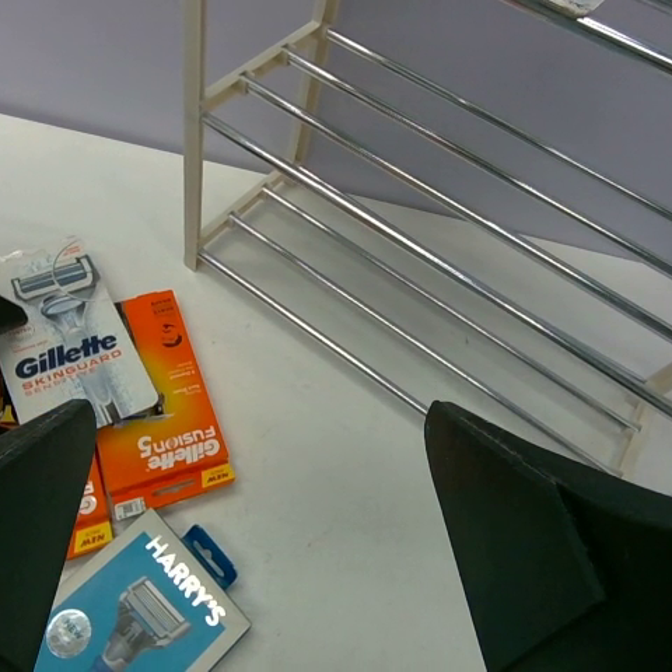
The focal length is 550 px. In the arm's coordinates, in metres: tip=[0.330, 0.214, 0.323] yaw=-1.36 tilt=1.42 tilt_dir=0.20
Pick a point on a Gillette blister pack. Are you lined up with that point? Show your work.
Gillette blister pack: pixel (74, 350)
Going straight down, the gripper lands at: (224, 570)
Offset right in the image ≈ -0.131 m
Offset up in the image ≈ 0.166 m
Image right, in the arm's axes = (cos(yaw), sin(yaw)) = (cos(-1.36), sin(-1.36)) = (0.209, -0.978)
Image up, in the arm's axes = (-sin(yaw), cos(yaw)) = (0.978, 0.209)
Move = offset right · image right + offset up · image up = -0.131 · (0.209, -0.978) + 0.166 · (0.978, 0.209) = (0.135, 0.163) m
Target = tip + move = (0.330, 0.214) + (0.135, 0.163) = (0.465, 0.377) m
Distance to move = √(0.135² + 0.163²) = 0.212 m
Lined up (within 0.02 m)? 0.212 ≥ 0.02, so no
